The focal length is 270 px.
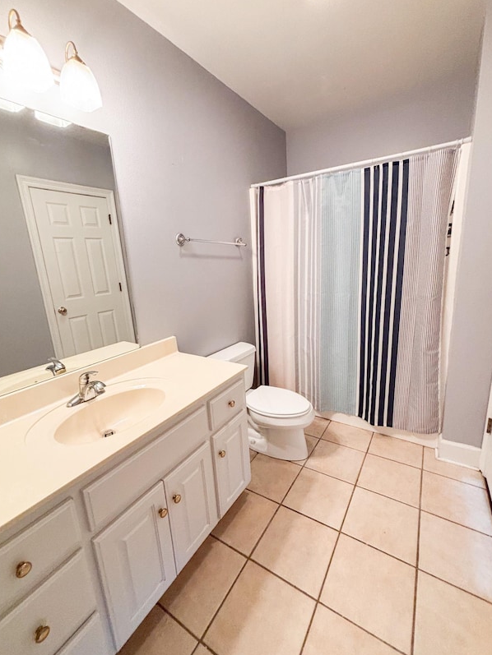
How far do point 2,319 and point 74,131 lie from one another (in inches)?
30.5

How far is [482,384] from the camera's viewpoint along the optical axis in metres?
1.44

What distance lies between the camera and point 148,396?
115 cm

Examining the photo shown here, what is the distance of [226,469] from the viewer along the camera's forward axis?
4.04 ft

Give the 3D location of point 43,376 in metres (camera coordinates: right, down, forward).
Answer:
(-0.77, 0.19, 1.06)

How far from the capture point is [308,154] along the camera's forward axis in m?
2.28

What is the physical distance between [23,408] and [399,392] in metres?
1.91

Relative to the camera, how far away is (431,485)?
4.85 ft

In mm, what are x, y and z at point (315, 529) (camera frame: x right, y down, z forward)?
(324, 936, 1295)

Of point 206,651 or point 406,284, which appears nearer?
point 206,651

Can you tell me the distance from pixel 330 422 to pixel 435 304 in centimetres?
111

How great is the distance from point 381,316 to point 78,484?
1661 mm

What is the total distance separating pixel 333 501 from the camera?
1.43 meters

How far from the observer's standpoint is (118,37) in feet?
3.80

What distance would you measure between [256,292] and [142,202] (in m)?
1.07

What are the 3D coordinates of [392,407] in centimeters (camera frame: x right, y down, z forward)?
(95, 51, 178)

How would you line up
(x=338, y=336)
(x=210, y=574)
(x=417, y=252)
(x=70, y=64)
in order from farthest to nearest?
(x=338, y=336)
(x=417, y=252)
(x=210, y=574)
(x=70, y=64)

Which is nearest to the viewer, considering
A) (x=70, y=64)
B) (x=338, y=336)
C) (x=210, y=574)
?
(x=70, y=64)

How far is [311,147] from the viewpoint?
7.39ft

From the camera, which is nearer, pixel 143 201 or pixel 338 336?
pixel 143 201

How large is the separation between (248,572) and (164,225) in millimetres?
1623

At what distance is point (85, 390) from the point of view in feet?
3.51

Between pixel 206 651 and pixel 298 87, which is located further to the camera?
pixel 298 87
